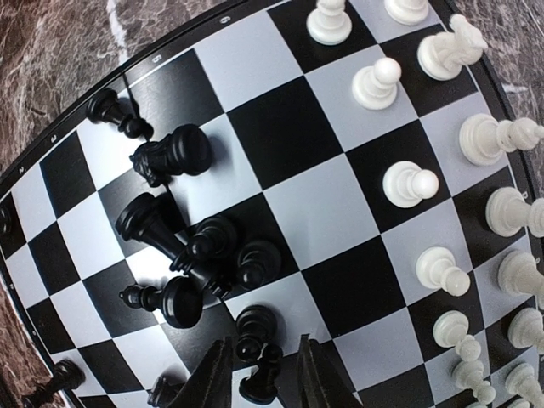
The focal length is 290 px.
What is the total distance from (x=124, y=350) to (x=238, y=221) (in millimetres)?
87

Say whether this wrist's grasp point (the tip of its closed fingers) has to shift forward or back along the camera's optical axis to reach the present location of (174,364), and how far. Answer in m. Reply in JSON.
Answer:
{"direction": "forward", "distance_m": 0.020}

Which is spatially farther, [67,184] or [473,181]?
[67,184]

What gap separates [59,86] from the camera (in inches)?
5.05

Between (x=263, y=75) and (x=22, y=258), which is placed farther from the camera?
(x=22, y=258)

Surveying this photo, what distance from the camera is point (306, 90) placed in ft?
0.32

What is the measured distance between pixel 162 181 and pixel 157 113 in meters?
0.03

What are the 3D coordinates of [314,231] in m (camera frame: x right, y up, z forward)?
(0.018, -0.009, 0.101)

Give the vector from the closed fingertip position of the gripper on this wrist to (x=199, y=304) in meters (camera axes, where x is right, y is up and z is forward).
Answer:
(-0.024, 0.015, 0.008)

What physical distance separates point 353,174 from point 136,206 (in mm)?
74

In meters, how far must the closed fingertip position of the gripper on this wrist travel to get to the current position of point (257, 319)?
0.01

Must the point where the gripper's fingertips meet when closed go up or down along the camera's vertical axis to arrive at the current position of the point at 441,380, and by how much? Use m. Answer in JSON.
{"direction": "down", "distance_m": 0.028}

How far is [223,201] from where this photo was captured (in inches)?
4.10

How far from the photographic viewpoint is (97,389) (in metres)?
0.12

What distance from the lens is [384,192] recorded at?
0.10 metres

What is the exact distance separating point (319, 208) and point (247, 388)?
72 millimetres

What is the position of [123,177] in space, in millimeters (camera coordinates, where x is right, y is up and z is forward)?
(-57, 11, 109)

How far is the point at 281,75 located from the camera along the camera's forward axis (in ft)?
0.32

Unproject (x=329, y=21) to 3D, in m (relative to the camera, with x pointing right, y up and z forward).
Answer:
(0.022, 0.062, 0.083)

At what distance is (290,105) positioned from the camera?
0.10 metres

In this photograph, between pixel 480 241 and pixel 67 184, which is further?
pixel 67 184

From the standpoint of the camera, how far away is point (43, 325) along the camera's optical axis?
125mm

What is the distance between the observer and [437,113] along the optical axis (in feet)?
0.30

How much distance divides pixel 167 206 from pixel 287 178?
0.05 metres

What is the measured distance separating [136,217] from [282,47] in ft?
0.26
